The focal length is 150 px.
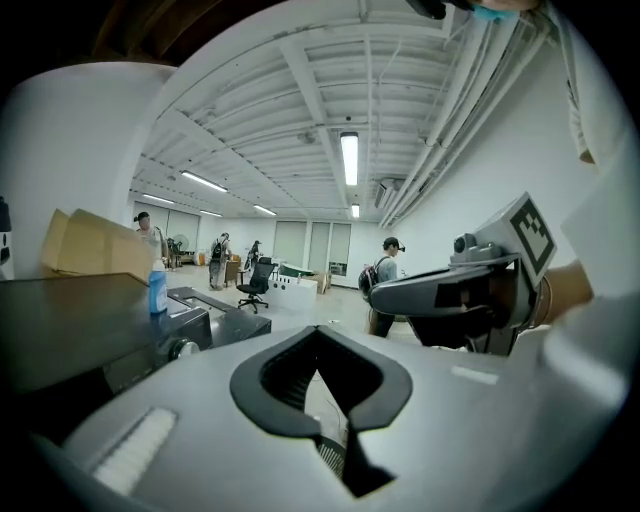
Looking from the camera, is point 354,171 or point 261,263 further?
point 261,263

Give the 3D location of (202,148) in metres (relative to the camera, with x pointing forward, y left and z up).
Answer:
(1.886, 1.946, 1.805)

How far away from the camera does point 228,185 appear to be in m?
3.459

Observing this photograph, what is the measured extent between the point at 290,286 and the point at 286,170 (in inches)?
97.26

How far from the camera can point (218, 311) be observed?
33.85 inches

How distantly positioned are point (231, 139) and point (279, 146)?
2.501ft

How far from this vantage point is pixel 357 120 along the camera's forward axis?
1.404 metres

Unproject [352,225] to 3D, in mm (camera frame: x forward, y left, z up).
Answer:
(5003, -1210, 978)

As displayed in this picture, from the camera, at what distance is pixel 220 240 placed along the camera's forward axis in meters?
3.580

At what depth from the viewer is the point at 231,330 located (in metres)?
0.675

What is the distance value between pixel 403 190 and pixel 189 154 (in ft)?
13.080

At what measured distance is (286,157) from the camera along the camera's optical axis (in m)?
2.351

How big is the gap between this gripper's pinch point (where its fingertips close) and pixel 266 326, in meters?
0.861

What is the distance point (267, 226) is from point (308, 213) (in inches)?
58.41

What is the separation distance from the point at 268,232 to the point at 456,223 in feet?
16.180

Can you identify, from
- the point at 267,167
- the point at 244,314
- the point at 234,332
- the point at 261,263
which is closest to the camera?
the point at 234,332

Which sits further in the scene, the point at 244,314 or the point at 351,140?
the point at 351,140

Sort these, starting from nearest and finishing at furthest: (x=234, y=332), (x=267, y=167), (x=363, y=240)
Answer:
(x=234, y=332)
(x=267, y=167)
(x=363, y=240)

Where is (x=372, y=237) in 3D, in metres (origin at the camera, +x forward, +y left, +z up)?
(4.922, -1.883, 0.567)

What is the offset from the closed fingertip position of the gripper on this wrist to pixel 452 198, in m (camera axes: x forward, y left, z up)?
(1.447, -1.812, 0.803)

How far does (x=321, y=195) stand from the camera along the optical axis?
155.94 inches

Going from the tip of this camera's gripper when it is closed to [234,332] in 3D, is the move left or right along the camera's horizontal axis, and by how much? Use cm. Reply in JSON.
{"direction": "left", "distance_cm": 42.8}

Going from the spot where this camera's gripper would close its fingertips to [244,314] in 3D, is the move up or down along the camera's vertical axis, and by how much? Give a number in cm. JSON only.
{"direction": "down", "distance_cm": 34.1}

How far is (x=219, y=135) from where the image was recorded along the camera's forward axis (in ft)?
5.461

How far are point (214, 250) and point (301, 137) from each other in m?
3.503

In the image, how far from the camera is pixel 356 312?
11.039ft

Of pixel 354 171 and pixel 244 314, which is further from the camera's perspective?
pixel 354 171
